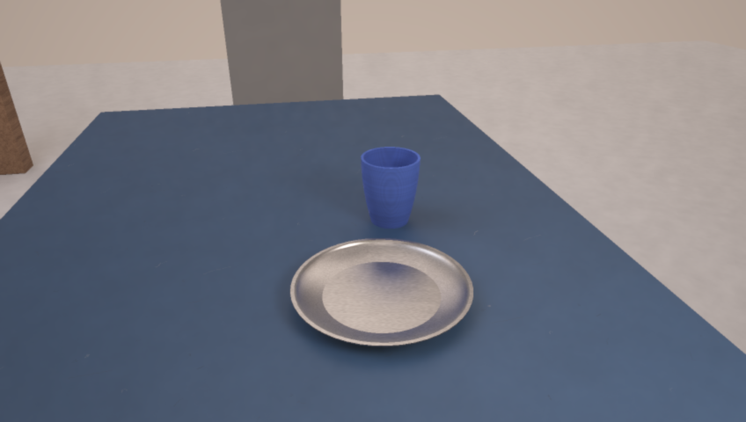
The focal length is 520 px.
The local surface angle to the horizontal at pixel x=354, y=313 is 0°.
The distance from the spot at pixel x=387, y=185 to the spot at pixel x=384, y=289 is 5 in.
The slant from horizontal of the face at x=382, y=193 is 83°.
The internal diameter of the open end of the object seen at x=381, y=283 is 7 in.
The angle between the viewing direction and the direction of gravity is 63°.
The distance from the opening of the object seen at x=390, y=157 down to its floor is 3 in.
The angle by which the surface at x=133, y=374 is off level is 0°.
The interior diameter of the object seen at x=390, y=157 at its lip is 3 in.
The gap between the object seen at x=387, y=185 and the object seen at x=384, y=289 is 2 in.
